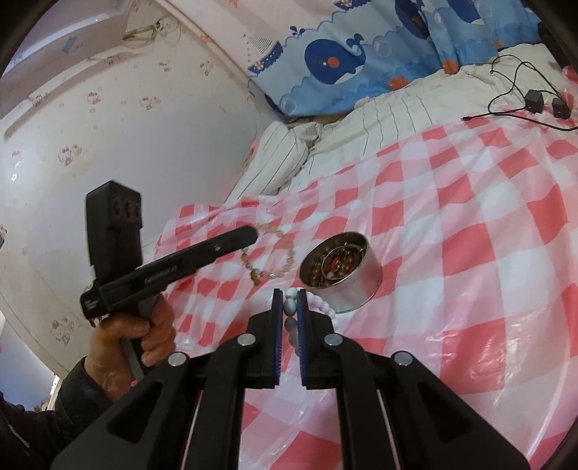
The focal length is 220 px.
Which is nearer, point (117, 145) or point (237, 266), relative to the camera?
point (237, 266)

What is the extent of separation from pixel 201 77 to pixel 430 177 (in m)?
1.46

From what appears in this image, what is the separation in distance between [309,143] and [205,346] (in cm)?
85.5

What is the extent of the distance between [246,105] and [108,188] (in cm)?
124.7

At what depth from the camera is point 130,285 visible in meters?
0.12

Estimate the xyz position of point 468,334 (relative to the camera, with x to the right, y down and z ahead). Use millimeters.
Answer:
(140, 76, 119)

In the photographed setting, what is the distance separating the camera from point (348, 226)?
1.203ft

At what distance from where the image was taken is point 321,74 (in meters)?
0.76

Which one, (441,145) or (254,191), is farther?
(254,191)

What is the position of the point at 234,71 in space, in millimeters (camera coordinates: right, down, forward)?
(-274, -823, 876)

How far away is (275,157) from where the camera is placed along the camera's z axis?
0.80 m

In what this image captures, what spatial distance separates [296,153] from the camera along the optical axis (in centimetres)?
80.8

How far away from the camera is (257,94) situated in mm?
994

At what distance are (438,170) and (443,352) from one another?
28.6 centimetres

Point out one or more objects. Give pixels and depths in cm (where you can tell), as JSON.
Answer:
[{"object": "pale bluish-white bead bracelet", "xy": [291, 307]}, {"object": "pink checked plastic sheet", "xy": [470, 252], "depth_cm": 16.3}, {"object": "round metal tin", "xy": [341, 267], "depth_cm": 28.1}]

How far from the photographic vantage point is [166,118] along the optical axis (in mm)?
964

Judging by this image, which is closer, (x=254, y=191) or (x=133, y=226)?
(x=133, y=226)

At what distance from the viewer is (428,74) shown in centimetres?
61.1
